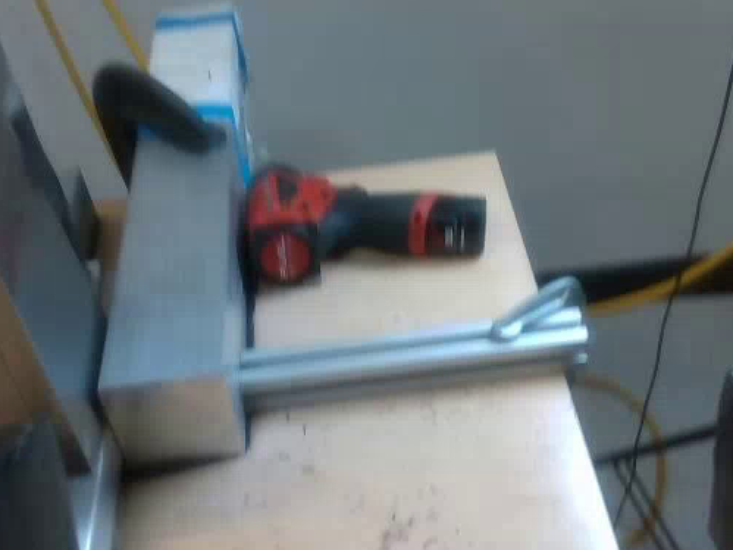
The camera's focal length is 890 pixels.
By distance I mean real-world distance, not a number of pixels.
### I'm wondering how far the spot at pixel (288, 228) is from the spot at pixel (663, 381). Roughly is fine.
116 centimetres.

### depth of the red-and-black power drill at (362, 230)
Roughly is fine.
72 centimetres.

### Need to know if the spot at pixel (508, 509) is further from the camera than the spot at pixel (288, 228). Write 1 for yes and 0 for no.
0

